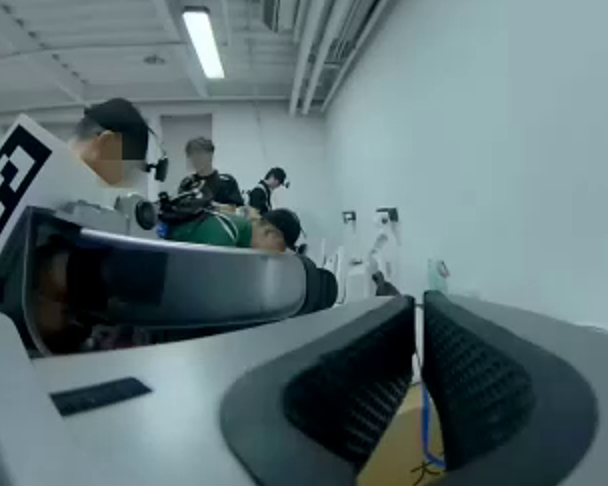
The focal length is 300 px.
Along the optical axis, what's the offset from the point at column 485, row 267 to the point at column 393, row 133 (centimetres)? The point at column 393, row 133 is more remote from the camera than the point at column 485, row 267 by 77 cm.
